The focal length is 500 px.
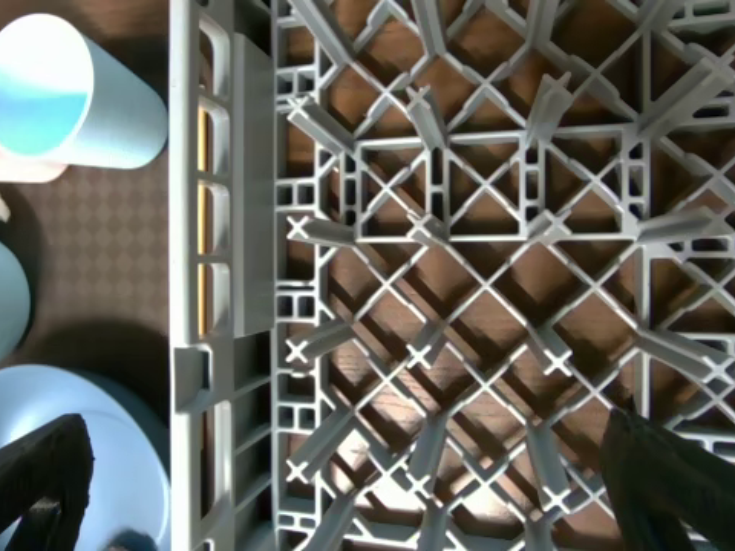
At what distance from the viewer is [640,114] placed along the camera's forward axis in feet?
0.833

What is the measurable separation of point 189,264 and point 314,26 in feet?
0.429

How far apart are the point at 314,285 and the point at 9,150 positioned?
0.181 meters

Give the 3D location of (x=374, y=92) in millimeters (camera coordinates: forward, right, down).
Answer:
(291, 4, -107)

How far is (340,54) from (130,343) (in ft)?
0.768

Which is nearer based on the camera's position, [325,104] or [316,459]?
[316,459]

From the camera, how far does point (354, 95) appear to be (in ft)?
0.964

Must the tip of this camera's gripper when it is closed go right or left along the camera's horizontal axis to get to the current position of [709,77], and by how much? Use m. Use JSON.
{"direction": "right", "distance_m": 0.126}

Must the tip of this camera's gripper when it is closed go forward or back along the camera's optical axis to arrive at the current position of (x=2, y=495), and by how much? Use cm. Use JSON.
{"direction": "back", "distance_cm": 2.8}

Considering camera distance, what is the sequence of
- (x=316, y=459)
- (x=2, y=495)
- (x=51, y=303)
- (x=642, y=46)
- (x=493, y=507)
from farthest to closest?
(x=51, y=303) → (x=493, y=507) → (x=642, y=46) → (x=316, y=459) → (x=2, y=495)

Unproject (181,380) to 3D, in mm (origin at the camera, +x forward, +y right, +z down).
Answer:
(224, -85, 48)

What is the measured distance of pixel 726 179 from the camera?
0.237 meters

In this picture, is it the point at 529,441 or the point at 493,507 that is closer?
the point at 529,441

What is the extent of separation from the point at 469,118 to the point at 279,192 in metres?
0.117

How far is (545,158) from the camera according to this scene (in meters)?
0.267

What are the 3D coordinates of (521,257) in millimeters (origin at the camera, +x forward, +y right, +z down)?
(276, 84, -10)

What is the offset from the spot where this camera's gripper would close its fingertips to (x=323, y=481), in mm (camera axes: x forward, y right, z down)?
(200, -22, 88)

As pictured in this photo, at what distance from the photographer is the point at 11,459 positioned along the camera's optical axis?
0.071 m

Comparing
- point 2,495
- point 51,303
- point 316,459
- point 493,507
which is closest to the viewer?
point 2,495

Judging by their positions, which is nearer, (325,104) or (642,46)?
(642,46)

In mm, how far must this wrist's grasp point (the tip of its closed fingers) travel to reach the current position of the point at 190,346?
152

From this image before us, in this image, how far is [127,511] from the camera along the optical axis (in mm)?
338

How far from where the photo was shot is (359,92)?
29.3 centimetres

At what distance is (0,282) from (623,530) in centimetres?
38.1

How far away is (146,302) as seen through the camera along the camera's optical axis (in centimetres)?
33.3

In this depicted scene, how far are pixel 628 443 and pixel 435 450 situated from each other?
0.154 meters

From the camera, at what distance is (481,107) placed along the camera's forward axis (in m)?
0.275
